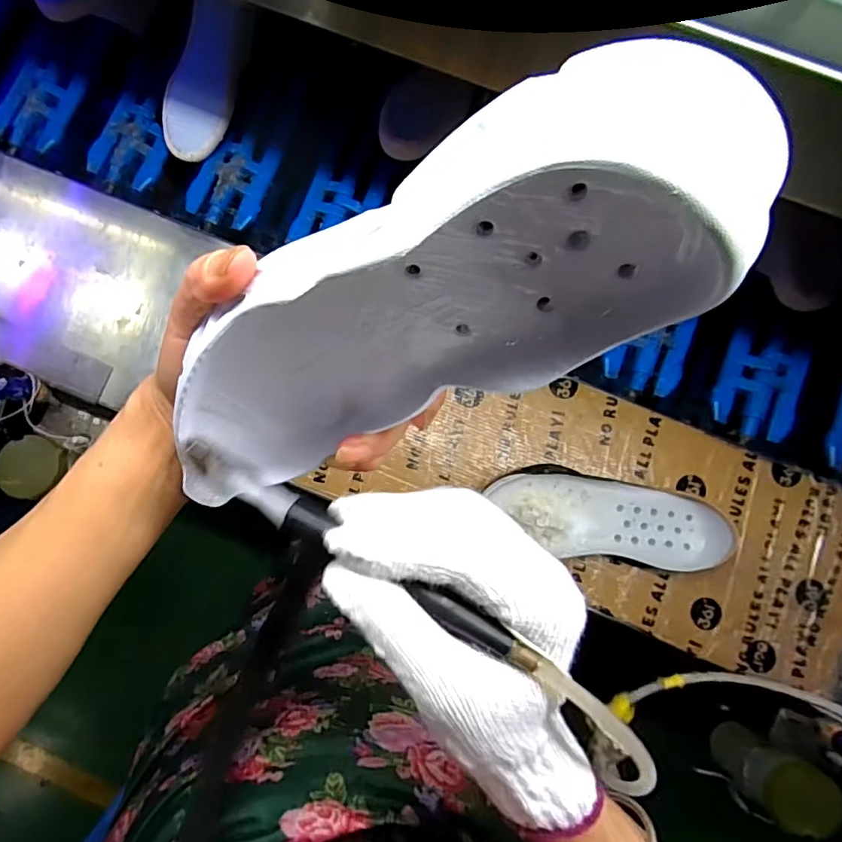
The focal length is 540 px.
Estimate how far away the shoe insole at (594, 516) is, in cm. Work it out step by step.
Edge pixels: (486, 497), (733, 528)
Real span ≈ 26.3 cm
Apparent span = √((733 − 486)² + (528 − 497)²) = 249 px
Depth = focal length × real span / apparent span = 540 × 26.3 / 249 = 57.0 cm
